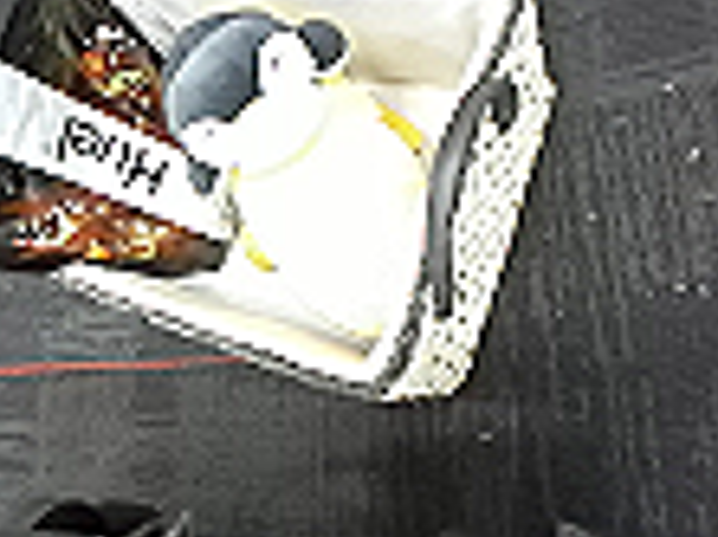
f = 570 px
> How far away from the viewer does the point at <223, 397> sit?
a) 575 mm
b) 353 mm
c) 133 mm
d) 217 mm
a) 575 mm
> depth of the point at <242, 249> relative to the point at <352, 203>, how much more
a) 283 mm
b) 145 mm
b) 145 mm
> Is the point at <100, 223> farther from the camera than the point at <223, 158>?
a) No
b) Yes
b) Yes
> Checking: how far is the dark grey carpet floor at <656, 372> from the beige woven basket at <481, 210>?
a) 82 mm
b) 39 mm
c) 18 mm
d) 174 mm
d) 174 mm
